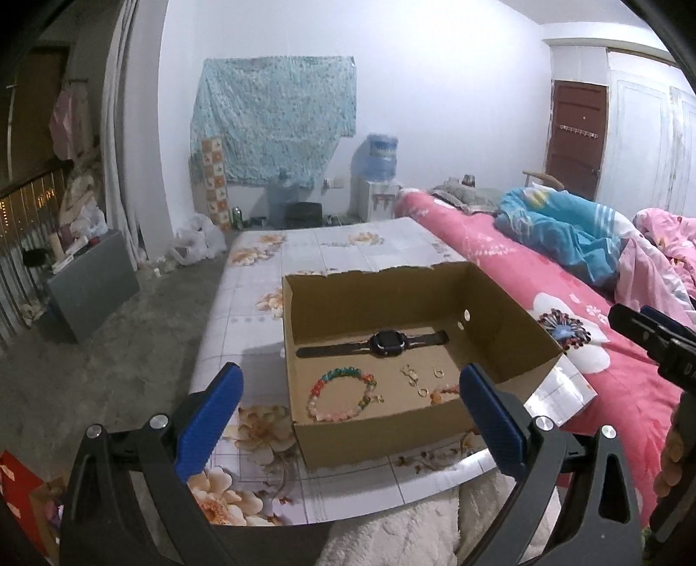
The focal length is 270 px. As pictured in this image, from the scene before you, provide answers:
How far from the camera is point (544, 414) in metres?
0.267

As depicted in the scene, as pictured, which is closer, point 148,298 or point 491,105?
point 148,298

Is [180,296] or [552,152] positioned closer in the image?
[180,296]

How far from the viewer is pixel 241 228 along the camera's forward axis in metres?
2.019

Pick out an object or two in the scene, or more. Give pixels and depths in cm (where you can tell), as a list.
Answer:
- counter (261, 279): 55.3 cm
- multicoloured bead bracelet (344, 394)
- peach bead bracelet (444, 390)
- black watch (388, 342): 38.2 cm
- cardboard box (514, 331): 30.8 cm

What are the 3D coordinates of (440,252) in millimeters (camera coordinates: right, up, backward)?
(239, 79, -661)

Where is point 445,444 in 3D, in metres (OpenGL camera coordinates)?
(0.114, -0.187, -0.257)

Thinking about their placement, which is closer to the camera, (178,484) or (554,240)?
(178,484)

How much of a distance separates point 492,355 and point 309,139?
81.16 inches

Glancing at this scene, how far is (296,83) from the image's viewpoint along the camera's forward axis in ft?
5.339

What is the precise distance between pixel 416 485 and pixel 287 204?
204.5cm

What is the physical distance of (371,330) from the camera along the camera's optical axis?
42.0 centimetres

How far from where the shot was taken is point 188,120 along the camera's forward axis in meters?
1.551

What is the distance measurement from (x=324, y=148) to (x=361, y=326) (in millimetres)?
1946

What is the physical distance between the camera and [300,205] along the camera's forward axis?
6.390 feet

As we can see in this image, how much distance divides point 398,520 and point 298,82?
7.686ft

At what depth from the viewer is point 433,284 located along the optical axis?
406 mm

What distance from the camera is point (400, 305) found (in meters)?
0.412
